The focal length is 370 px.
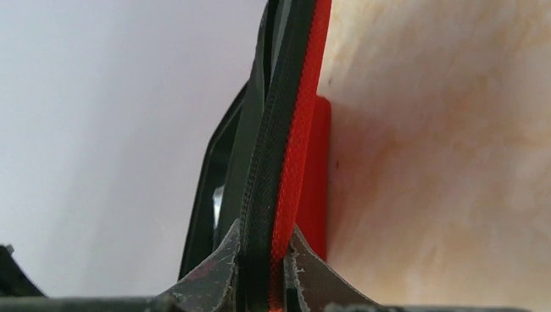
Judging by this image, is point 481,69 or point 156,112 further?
point 156,112

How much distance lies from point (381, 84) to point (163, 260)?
1.892 feet

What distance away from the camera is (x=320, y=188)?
0.351 m

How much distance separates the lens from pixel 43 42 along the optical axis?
585 millimetres

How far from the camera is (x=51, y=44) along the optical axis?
0.588 meters

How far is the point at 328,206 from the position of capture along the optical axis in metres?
0.354

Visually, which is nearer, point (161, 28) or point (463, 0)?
point (463, 0)

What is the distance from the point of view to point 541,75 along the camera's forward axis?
0.635 feet

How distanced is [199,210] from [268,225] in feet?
1.322

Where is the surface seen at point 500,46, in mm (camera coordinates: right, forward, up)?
(138, 225, 67)

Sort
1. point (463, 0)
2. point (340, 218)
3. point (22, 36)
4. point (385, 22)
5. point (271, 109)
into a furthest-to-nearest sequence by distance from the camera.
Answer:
point (22, 36), point (385, 22), point (340, 218), point (463, 0), point (271, 109)

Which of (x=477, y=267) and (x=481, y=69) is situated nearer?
(x=477, y=267)

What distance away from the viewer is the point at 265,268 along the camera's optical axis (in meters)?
0.096

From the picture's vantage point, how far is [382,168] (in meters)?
0.294

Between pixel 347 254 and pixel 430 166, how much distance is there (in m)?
0.103

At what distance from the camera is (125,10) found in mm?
606

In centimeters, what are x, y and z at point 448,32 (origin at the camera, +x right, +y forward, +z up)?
(12.7, 27.3, 9.1)

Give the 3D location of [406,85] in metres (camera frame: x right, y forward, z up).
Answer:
(0.107, 0.300, 0.057)

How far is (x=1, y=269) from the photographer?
1.119 ft

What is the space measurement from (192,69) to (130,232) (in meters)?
0.328

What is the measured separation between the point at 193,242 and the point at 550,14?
425mm

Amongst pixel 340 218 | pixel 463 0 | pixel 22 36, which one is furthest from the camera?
pixel 22 36

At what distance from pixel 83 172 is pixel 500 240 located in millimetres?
649
